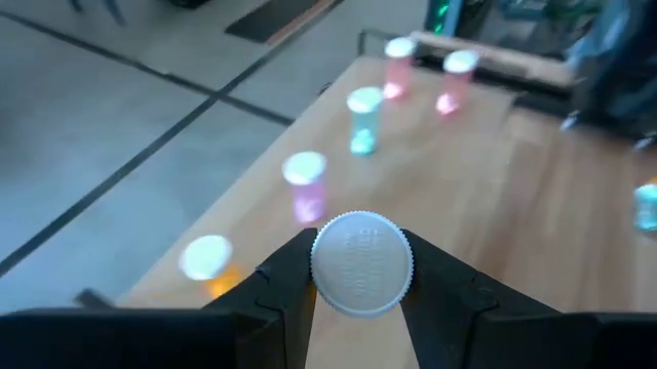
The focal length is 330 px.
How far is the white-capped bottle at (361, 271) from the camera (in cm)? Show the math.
Real size ~ 2.7 cm
Edge pixels: (361, 210), (361, 317)
Apparent size = 317 - 210 = 107 px
Distance from the camera = focal length * real size / apparent size = 330 * 2.7 / 107 = 8.3 cm
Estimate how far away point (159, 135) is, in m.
1.85
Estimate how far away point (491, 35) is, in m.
2.18
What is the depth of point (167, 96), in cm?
209.0
